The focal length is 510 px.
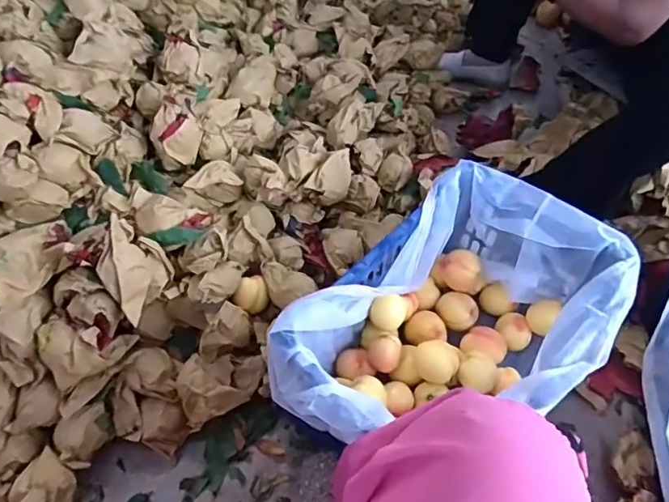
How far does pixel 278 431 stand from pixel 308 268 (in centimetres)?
28.4

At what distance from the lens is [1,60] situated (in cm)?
77.5

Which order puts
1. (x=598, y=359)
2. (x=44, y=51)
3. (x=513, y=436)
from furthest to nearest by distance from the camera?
(x=44, y=51)
(x=598, y=359)
(x=513, y=436)

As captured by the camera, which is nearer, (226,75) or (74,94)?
(74,94)

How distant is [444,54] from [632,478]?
1.05 m

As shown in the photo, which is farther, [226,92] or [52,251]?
[226,92]

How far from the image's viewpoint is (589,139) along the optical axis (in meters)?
0.89

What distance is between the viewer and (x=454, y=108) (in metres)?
1.29

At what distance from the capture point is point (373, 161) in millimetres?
1042

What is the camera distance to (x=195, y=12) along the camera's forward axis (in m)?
1.11

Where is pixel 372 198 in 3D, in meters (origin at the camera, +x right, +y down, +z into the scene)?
(0.076, -0.104, 1.012)

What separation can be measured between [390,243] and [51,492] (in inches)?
23.17

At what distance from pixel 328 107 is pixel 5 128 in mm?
635

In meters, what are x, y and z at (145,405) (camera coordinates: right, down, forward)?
(-0.293, 0.239, 0.791)

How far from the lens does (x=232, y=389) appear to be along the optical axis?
30.63 inches

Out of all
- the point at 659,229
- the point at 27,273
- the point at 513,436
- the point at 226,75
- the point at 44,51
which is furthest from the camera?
the point at 226,75

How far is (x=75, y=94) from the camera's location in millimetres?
875

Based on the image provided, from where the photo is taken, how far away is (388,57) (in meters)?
1.23

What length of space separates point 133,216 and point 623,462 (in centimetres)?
87.6

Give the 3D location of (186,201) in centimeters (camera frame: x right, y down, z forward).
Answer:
(-26.4, -8.9, 91.0)

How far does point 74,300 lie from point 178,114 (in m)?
0.37

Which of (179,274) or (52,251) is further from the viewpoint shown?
(179,274)

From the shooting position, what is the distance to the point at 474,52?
4.403 feet
